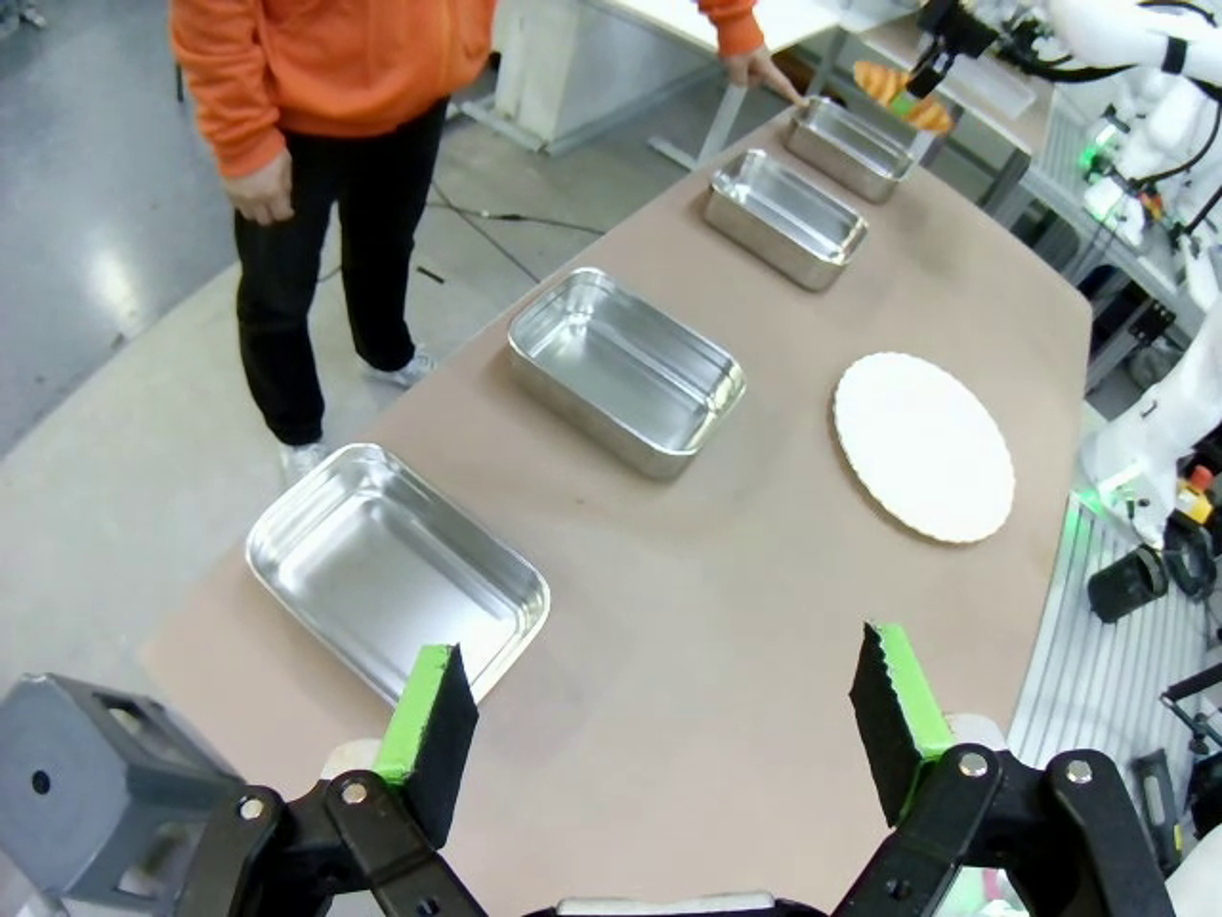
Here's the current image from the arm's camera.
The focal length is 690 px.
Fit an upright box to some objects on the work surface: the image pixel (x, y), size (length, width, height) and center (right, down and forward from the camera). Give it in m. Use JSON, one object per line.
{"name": "rectangular metal tray", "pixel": [363, 553], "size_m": [0.186, 0.123, 0.049], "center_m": [-0.144, 0.085, 0.447]}
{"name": "rectangular metal tray", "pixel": [640, 383], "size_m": [0.185, 0.134, 0.052], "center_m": [0.006, -0.070, 0.581]}

